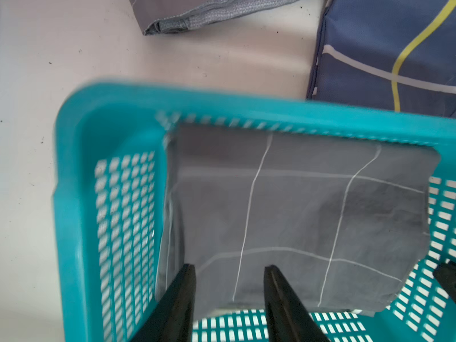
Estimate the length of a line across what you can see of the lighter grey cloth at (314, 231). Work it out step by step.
Actual size ≈ 25.8 cm
Opposite edges: (168, 219), (429, 242)
Apparent size = √((429 − 168)² + (242 − 219)²) = 262 px
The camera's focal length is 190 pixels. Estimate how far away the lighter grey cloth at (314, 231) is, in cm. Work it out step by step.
Depth = focal length × actual size / apparent size = 190 × 25.8 / 262 = 18.7 cm
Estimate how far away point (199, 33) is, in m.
0.20
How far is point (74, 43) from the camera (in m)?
0.19
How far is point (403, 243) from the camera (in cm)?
18.9
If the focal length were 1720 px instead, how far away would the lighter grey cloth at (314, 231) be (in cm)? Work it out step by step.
Depth = focal length × actual size / apparent size = 1720 × 25.8 / 262 = 169.4 cm
